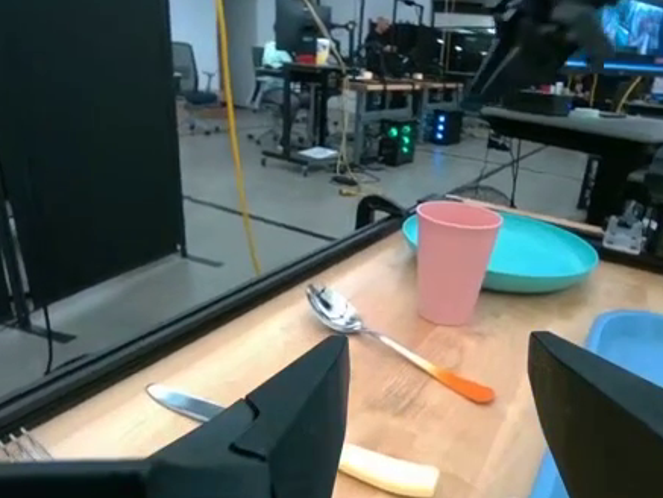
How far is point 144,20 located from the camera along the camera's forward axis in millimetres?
1988

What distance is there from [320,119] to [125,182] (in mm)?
2313

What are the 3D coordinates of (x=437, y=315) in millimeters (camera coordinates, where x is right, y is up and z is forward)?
(105, -65, 474)

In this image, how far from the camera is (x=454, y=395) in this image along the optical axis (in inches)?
14.69

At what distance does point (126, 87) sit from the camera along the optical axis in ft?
6.51

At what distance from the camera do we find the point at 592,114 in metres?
1.20

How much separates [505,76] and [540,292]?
24.4 centimetres

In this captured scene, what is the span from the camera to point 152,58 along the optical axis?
80.93 inches

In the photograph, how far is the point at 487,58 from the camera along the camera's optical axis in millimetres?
476

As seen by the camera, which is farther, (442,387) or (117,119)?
(117,119)

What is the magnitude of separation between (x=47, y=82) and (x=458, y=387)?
182.7 centimetres

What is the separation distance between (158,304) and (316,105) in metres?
2.46

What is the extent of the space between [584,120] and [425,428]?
3.473 feet

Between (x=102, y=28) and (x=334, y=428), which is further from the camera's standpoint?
(x=102, y=28)

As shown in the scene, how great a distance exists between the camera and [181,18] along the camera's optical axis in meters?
4.81

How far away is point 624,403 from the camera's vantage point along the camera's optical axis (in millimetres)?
66

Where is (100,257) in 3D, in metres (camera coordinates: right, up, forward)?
(-0.903, -0.035, 2.053)

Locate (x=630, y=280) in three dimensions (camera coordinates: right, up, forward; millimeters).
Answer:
(401, -41, 614)

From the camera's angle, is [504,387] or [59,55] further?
[59,55]

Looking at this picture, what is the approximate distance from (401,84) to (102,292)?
2643 mm

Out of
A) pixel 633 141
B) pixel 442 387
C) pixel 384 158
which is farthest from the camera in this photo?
pixel 384 158

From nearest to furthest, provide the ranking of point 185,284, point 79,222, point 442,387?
point 442,387, point 79,222, point 185,284

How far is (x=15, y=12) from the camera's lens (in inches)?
63.68
